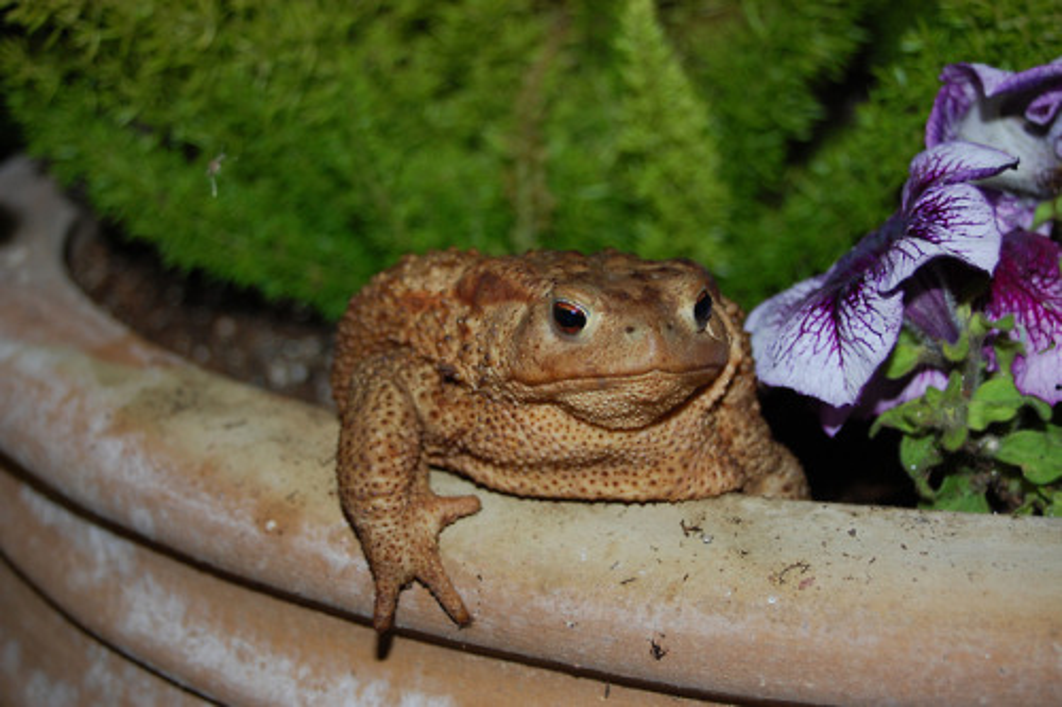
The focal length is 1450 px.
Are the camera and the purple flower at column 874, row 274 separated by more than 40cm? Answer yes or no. No
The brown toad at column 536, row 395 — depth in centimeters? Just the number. 26.9
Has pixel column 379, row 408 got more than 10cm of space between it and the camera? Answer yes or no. Yes
